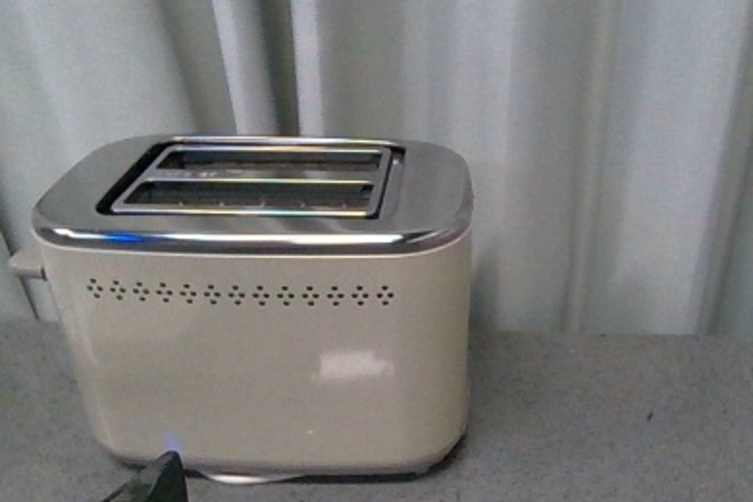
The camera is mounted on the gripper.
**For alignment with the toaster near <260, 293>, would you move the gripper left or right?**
left

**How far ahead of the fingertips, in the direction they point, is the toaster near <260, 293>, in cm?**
~29 centimetres

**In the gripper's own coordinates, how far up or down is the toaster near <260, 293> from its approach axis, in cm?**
down by 13 centimetres

